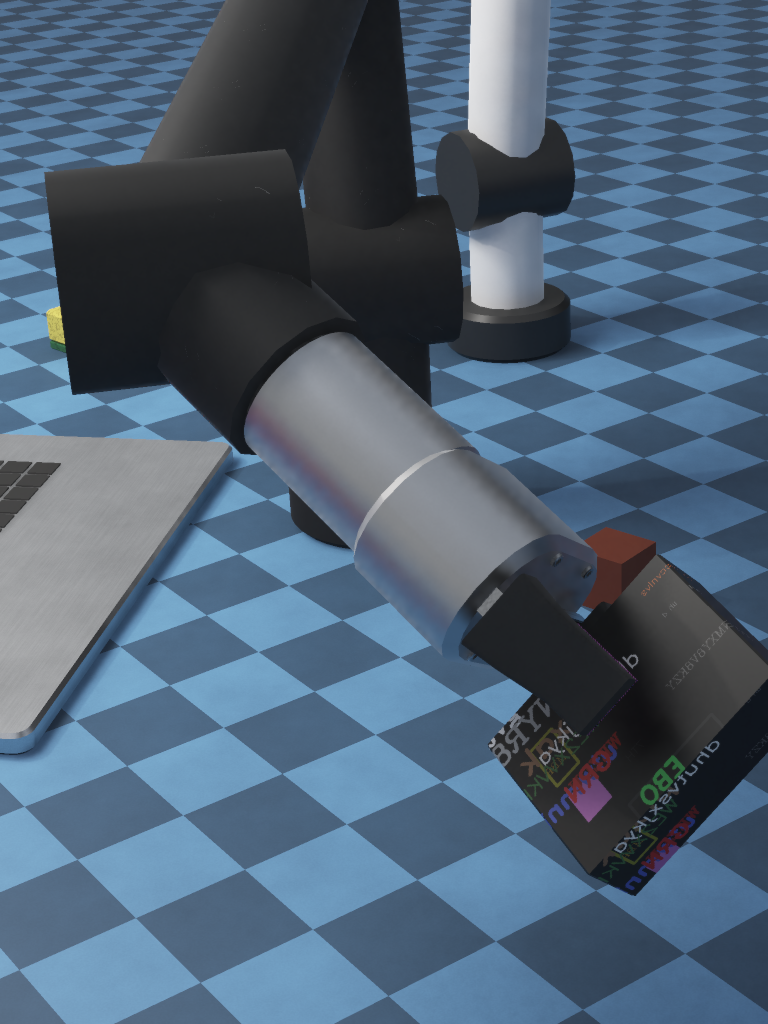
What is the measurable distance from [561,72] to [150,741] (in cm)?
146.3

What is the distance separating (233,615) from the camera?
3.312 ft

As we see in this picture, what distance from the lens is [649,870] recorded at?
1.971 ft

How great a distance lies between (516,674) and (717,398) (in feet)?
2.309

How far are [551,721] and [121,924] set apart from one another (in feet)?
0.795

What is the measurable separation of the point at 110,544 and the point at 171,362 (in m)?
0.406

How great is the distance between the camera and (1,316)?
148.4 centimetres

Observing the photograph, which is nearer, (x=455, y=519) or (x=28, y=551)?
(x=455, y=519)

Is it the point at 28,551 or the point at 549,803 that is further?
the point at 28,551

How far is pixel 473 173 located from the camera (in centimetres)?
127.7

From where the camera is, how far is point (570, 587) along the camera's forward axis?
25.45 inches

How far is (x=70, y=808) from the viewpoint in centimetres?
84.9

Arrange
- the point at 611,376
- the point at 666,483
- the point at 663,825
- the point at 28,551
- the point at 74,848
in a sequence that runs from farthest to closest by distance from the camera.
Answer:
1. the point at 611,376
2. the point at 666,483
3. the point at 28,551
4. the point at 74,848
5. the point at 663,825

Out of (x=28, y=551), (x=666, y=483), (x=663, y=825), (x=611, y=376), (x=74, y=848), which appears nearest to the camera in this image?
(x=663, y=825)

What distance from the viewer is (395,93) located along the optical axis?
102.1cm

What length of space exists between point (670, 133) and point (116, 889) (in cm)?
129.8

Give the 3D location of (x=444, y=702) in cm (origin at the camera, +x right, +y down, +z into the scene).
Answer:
(2.9, 9.3, 91.7)

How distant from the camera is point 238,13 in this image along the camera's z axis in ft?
2.758

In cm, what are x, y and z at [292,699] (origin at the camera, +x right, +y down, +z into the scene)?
(-4.5, 9.2, 92.6)

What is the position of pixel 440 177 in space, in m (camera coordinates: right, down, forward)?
(0.040, -0.235, 1.327)

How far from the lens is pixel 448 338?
41.39 inches

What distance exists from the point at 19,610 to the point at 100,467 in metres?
0.188
